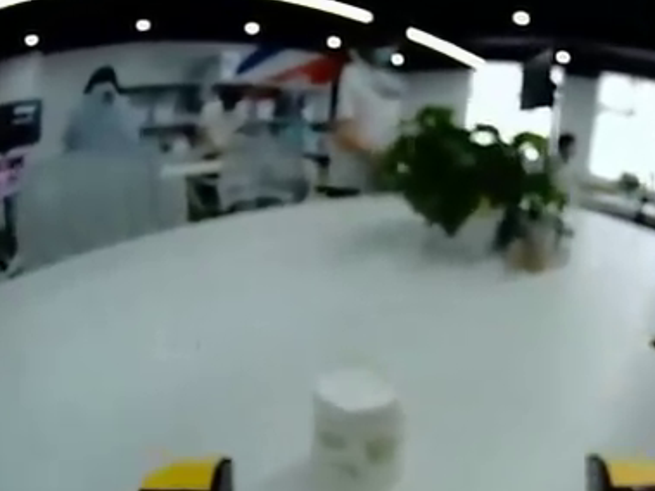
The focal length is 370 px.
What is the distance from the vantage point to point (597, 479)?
0.065 m

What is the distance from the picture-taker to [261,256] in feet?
2.355

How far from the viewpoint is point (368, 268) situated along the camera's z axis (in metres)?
0.647

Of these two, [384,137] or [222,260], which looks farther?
[384,137]

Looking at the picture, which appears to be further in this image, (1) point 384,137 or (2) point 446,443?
(1) point 384,137

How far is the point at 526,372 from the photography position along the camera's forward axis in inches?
13.44

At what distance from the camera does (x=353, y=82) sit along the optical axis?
1.392 m

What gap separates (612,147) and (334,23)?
14.717 feet

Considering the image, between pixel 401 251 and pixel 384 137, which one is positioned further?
pixel 384 137

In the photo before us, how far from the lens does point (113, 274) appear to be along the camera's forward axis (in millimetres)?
645

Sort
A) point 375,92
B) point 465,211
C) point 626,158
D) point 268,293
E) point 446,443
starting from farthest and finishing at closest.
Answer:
1. point 626,158
2. point 375,92
3. point 465,211
4. point 268,293
5. point 446,443

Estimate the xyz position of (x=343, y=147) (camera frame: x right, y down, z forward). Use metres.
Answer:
(0.053, -0.401, 1.480)

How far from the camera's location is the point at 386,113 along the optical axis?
146.9 centimetres

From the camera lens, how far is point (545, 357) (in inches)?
14.44

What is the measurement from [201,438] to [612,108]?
5376mm

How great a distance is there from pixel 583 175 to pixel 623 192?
1.192 m

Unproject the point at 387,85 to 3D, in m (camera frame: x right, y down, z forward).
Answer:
(0.227, -0.689, 1.458)

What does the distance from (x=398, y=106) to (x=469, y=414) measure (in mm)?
1431

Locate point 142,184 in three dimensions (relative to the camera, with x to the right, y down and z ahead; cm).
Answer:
(-52.3, -18.6, 93.3)

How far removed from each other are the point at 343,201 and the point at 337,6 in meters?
3.399

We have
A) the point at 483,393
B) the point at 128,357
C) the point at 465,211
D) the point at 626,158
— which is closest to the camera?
the point at 483,393

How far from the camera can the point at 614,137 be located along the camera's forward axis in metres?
3.576

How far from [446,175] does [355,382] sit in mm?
519
